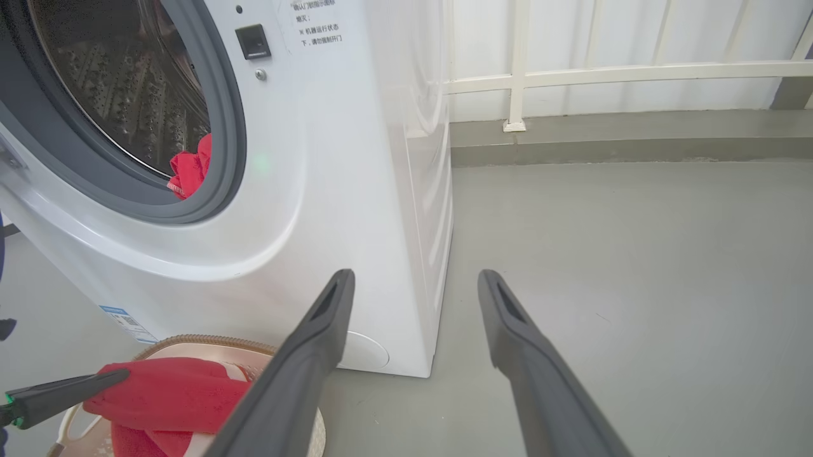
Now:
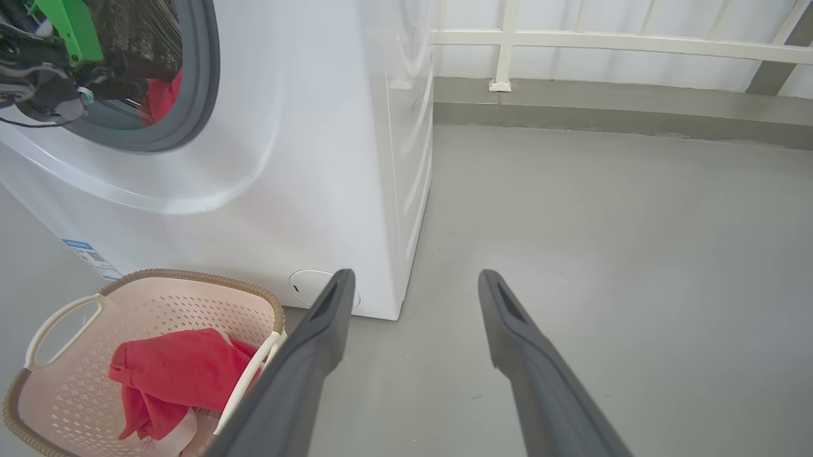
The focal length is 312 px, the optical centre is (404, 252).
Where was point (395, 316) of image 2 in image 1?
[426, 373]
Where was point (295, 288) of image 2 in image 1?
hidden
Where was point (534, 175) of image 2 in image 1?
[559, 211]
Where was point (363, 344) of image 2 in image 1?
[392, 402]
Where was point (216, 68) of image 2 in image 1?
[244, 146]
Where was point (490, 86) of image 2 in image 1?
[504, 127]
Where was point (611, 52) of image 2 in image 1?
[624, 84]
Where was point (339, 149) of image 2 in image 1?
[363, 213]
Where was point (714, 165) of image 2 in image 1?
[750, 186]
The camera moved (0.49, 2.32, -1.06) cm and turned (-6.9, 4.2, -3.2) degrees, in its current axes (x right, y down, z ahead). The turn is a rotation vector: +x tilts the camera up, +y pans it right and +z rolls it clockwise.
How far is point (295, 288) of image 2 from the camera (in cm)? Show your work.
In image 1: hidden, so can't triangulate
Depth by eye ≈ 47.2 cm
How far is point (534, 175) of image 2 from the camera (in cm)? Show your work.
In image 1: (559, 211)
Lens distortion: small
Corrected for the turn = (559, 211) rotated by (6.9, -4.2, 3.2) degrees = (537, 182)
Shift in y = 182 − 175 = 7 px, too small to triangulate
Depth by eye ≈ 80.7 cm
